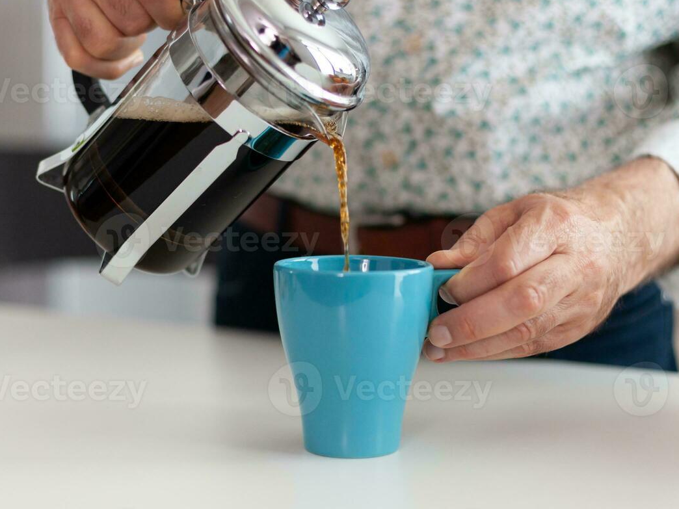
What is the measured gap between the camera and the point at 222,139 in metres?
0.55

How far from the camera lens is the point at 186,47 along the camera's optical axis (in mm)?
558

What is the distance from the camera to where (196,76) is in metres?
0.54

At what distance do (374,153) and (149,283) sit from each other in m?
2.07

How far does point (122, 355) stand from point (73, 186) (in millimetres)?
229

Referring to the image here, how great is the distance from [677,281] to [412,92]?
315 mm

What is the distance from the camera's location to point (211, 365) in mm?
773

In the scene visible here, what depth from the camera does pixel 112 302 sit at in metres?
2.91

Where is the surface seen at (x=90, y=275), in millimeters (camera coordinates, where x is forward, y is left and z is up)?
(2906, 814, -70)

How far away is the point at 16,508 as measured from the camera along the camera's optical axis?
0.46 m

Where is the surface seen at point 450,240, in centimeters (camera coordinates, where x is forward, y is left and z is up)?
(87, -11, 1)

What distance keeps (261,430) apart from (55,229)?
1.53 m

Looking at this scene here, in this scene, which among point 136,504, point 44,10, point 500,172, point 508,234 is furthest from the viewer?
point 44,10

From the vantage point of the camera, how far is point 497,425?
621 millimetres

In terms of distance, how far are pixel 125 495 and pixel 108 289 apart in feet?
8.17

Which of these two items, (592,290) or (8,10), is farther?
(8,10)

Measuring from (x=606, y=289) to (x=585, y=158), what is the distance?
1.02ft

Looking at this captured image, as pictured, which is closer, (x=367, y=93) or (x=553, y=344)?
(x=553, y=344)

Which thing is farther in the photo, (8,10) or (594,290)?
(8,10)

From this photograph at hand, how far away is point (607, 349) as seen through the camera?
92 cm

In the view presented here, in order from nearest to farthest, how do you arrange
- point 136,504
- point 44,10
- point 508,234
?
point 136,504 < point 508,234 < point 44,10

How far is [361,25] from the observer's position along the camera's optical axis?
0.92 m

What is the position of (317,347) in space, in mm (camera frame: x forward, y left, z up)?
(537, 13, -56)
